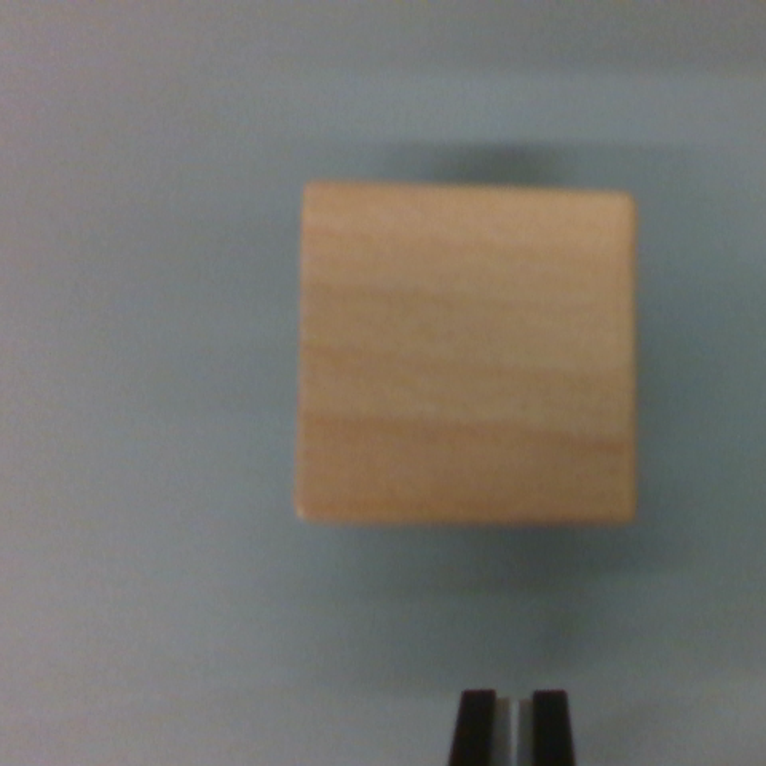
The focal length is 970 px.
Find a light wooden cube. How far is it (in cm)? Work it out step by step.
Pixel: (466, 358)
Endpoints: (464, 522), (472, 186)
Apparent span = √((472 − 464)² + (522 − 186)²) = 336 px
Real span ≈ 4.5 cm
Distance = focal length × real span ÷ apparent span = 970 × 4.5 ÷ 336 = 13.0 cm
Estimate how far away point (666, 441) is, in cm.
17.3
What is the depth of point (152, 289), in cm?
16.4
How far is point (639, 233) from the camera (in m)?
0.174
